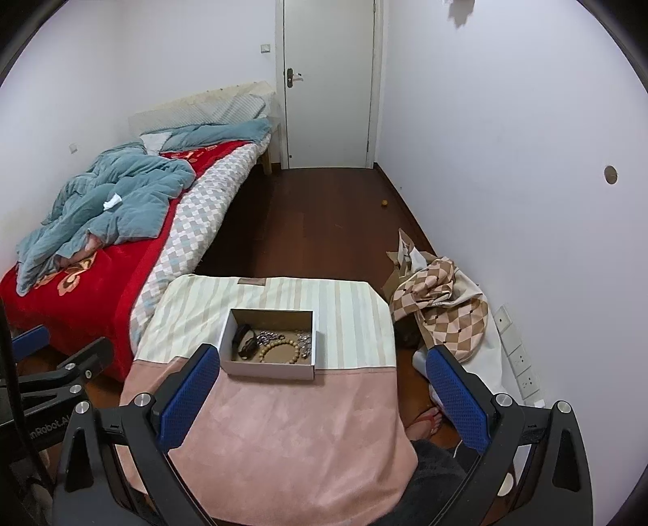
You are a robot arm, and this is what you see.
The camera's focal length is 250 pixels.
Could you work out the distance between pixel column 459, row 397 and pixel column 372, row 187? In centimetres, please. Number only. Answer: 219
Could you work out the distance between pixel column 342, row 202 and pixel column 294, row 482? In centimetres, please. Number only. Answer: 181
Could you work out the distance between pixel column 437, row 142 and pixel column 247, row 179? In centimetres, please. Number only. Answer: 173
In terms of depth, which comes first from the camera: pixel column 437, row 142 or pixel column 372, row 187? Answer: pixel column 437, row 142
